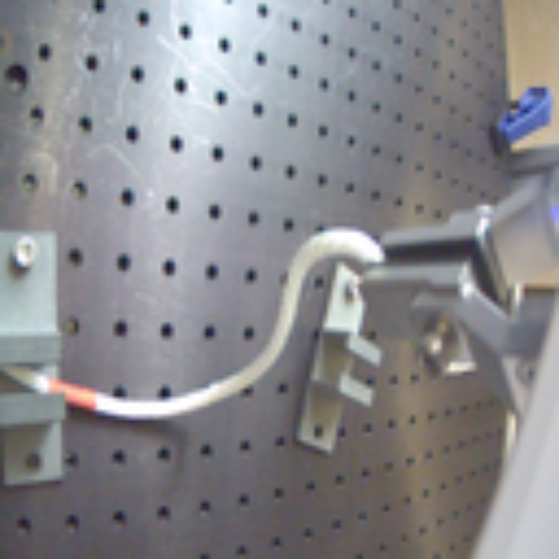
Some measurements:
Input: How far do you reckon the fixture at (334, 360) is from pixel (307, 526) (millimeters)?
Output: Approx. 85 mm.
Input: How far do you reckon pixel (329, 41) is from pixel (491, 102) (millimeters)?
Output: Approx. 215 mm.
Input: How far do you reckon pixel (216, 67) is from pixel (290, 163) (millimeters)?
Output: Approx. 63 mm.
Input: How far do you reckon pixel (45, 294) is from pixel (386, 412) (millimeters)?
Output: Approx. 237 mm.
